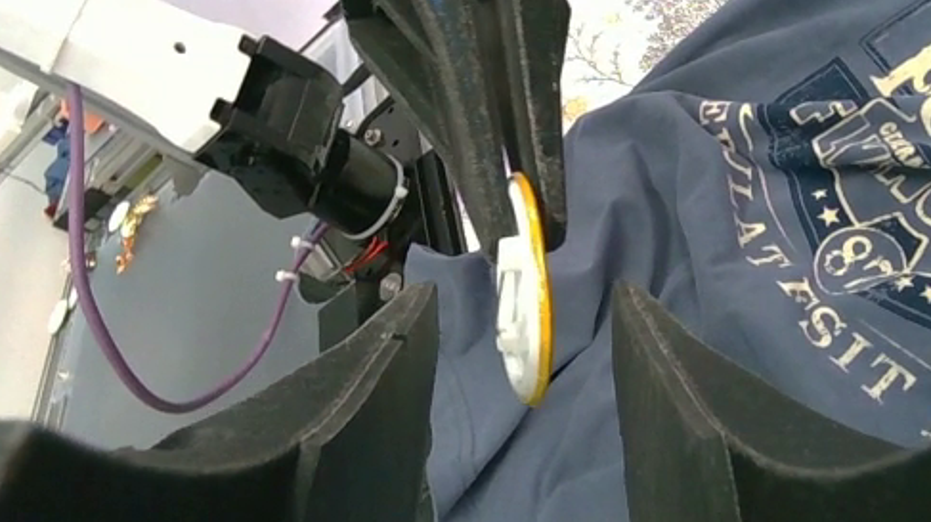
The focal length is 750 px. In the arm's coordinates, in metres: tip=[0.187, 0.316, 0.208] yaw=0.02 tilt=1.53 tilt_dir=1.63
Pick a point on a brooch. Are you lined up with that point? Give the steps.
Brooch: at (526, 287)
Spot straight below the gripper: (523, 296)
Gap right in the picture ~ 0.012 m
Gap up in the picture ~ -0.010 m
Picture right, in the arm's axes = (cos(yaw), sin(yaw)) = (cos(0.02), sin(0.02)) = (1.000, 0.020)
Picture up, in the arm's axes = (-sin(yaw), cos(yaw)) = (-0.020, 1.000)
Move = gap right * picture right + gap up * picture up = 0.012 * (1.000, 0.020) + (-0.010) * (-0.020, 1.000) = (0.012, -0.010) m
Target = tip + move = (0.187, 0.316) + (0.012, -0.010) = (0.199, 0.306) m
Length of the move = sqrt(0.012**2 + (-0.010)**2) = 0.016 m
Lined up (within 0.02 m)? 0.016 < 0.02, so yes
